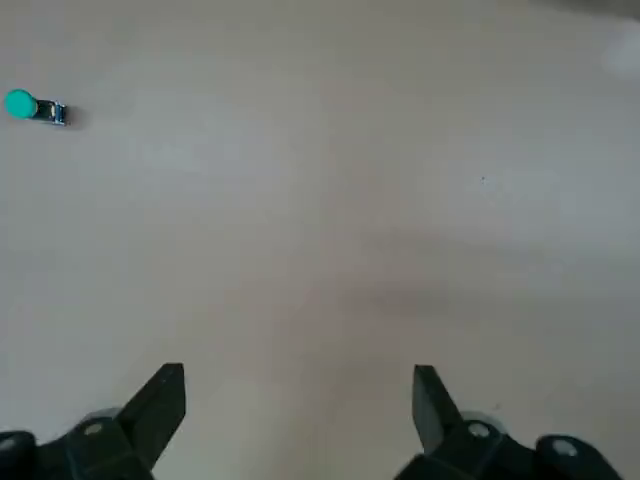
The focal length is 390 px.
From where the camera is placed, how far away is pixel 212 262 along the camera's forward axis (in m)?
0.625

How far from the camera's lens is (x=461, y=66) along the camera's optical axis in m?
0.591

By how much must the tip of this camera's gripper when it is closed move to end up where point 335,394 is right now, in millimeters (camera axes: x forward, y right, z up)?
(505, 32, -204)

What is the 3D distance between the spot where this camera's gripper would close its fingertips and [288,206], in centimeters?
47.5

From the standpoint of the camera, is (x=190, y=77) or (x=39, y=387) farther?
(x=39, y=387)

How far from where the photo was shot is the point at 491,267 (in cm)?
63.6

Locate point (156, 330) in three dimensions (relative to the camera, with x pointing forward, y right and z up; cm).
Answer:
(63.7, -27.2, -14.0)

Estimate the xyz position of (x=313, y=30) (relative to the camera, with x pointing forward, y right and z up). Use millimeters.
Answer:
(580, -12, 324)

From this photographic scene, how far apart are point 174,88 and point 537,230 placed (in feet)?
2.021

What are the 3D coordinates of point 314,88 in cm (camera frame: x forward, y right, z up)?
(59.2, -1.1, 24.0)

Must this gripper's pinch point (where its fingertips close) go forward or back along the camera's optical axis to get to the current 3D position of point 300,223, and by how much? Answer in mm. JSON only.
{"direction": "forward", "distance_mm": 463}

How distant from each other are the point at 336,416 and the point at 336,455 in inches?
2.92

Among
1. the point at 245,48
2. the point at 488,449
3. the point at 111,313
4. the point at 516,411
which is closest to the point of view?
the point at 488,449

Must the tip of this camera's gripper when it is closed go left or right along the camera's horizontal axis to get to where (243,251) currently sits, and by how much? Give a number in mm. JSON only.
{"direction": "left", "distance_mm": 117}

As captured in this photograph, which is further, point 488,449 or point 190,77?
point 190,77

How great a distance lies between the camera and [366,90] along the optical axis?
59.4 centimetres

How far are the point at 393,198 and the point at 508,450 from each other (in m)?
0.541

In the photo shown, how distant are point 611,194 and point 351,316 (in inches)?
18.35

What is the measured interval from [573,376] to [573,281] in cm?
17.0

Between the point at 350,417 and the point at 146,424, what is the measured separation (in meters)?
0.611

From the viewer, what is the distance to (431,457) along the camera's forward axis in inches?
3.11

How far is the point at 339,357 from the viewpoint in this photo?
2.138 feet

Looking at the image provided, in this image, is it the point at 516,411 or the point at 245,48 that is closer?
the point at 245,48

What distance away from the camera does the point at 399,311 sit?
0.643 m

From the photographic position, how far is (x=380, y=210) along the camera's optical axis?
2.032ft

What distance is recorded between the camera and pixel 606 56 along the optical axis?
1.944 ft

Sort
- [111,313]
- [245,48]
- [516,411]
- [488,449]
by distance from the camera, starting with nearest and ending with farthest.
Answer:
[488,449] → [245,48] → [111,313] → [516,411]
